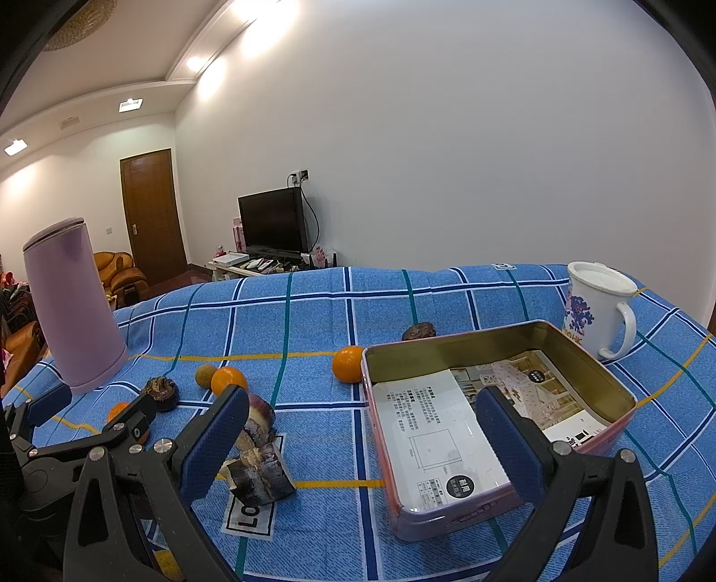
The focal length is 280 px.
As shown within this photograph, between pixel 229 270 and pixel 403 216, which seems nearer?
pixel 403 216

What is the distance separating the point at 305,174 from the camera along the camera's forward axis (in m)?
1.677

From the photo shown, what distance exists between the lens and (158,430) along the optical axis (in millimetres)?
195

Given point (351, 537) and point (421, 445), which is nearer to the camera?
point (351, 537)

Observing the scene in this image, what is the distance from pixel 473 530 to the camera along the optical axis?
0.386 feet

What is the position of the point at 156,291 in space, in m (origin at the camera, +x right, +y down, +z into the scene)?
(-2.891, -0.244, 3.085)

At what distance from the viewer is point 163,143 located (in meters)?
2.856

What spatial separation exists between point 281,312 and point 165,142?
469.8 centimetres

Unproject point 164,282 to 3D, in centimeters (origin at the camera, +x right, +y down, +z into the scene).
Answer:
(-303.1, -40.3, 342.8)

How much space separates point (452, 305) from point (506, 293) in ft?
0.271

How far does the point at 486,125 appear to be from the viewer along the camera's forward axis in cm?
91.9

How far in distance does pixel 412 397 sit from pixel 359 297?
154mm

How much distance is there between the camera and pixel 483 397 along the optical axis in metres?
0.100

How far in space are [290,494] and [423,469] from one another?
9.4 cm

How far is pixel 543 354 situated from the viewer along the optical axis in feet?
0.842

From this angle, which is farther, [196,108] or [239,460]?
[196,108]

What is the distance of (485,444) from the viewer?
177 millimetres

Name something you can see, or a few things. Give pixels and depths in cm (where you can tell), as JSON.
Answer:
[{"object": "orange", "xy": [347, 364], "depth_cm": 25.6}, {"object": "open pink tin", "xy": [621, 405]}, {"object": "white mug", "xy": [592, 307], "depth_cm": 22.3}]
